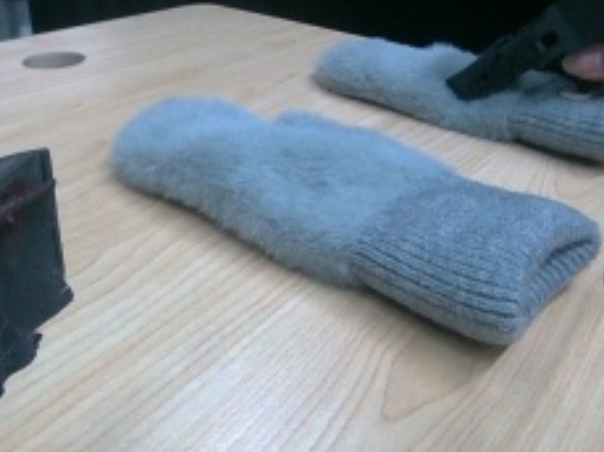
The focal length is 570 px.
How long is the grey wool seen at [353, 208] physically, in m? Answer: At full length, the grey wool seen at [353, 208] measures close to 0.21 m.
